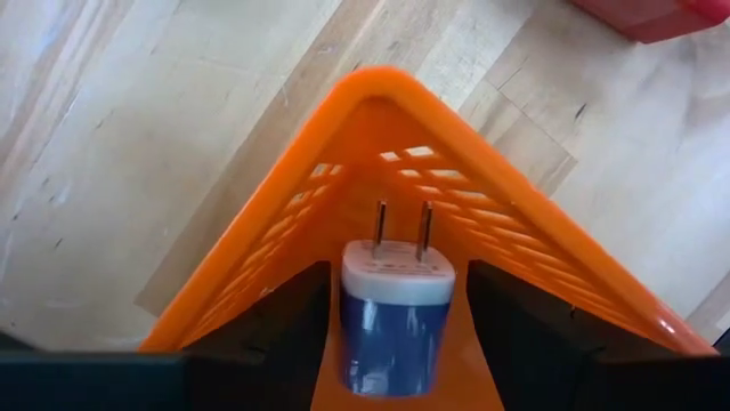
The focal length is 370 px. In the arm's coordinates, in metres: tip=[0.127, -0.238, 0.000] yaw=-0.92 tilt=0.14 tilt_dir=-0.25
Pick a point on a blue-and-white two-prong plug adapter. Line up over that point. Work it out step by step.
Blue-and-white two-prong plug adapter: pixel (397, 311)
Going straight down, the gripper lands at: (402, 273)
Gap right in the image ≈ -0.007 m
Gap up in the image ≈ 0.005 m (measured parallel to the ground, though from here the point appears below the landing spot)
Image right, in the arm's axes = (cos(yaw), sin(yaw)) = (cos(-0.92), sin(-0.92)) = (0.606, -0.796)
Image up, in the arm's axes = (-sin(yaw), cos(yaw)) = (0.796, 0.606)
Move = gap right × image right + gap up × image up = -0.007 × (0.606, -0.796) + 0.005 × (0.796, 0.606) = (0.000, 0.009) m
Target = tip + move = (0.127, -0.238) + (0.000, 0.009) = (0.127, -0.229) m
Distance to move = √(0.000² + 0.009²) = 0.009 m
Lined up before moving (within 0.02 m)? 0.009 < 0.02, so yes
